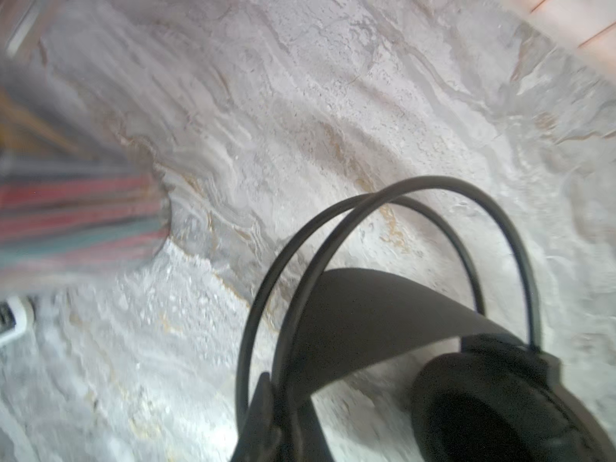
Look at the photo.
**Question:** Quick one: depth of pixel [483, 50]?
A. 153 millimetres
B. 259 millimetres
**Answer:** B

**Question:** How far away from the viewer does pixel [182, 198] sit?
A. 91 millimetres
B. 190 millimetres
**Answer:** B

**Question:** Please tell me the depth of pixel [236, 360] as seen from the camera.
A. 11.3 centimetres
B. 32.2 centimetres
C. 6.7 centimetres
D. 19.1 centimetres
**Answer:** D

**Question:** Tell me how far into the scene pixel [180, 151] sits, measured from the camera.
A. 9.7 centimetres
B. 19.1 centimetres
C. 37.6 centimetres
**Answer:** B

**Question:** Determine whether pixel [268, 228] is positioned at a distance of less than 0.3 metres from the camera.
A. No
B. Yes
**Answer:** B

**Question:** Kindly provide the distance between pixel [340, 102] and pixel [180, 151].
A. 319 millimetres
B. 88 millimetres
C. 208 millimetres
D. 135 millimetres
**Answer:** D

